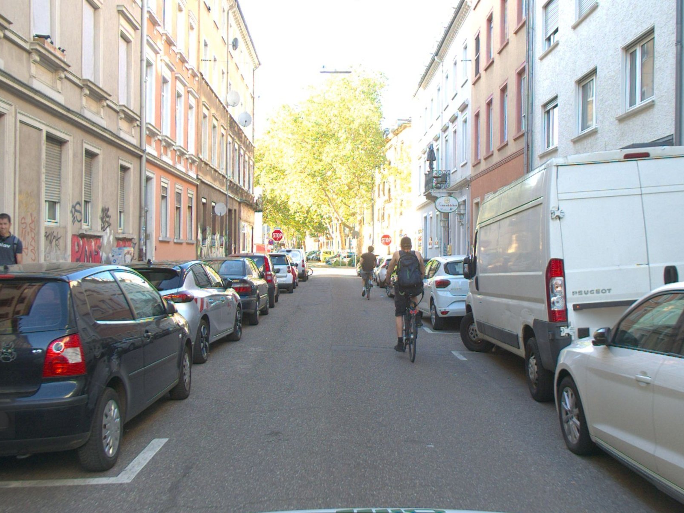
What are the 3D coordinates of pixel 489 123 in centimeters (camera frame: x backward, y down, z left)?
(-2688, -494, -577)

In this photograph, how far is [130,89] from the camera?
20.2 meters

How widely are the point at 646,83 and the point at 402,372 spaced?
351 inches

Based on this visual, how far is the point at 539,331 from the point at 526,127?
14.6m

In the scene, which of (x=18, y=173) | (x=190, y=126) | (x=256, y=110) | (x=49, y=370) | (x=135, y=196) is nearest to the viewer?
(x=49, y=370)

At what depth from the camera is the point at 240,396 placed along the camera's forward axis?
7593mm

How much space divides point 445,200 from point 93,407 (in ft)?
92.7

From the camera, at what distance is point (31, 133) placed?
1351cm

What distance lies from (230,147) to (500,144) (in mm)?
19434

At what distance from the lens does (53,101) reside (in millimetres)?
14052

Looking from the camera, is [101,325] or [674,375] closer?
[674,375]

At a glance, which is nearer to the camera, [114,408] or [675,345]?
[675,345]

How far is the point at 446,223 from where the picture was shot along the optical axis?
115ft

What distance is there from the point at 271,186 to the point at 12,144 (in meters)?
65.8

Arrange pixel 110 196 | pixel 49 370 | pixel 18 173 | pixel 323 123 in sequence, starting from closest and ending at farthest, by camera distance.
pixel 49 370 → pixel 18 173 → pixel 110 196 → pixel 323 123

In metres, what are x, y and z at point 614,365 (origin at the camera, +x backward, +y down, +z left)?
(-4.85, 0.73, -1.92)

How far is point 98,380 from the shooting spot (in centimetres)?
471

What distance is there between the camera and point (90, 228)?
1731 centimetres

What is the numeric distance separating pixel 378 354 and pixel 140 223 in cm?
1245

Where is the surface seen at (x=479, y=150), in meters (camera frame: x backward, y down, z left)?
(-29.13, -4.28, -5.82)

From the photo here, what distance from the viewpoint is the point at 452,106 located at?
3488 centimetres

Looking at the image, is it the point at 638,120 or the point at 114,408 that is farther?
the point at 638,120

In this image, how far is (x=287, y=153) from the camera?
74.5 metres
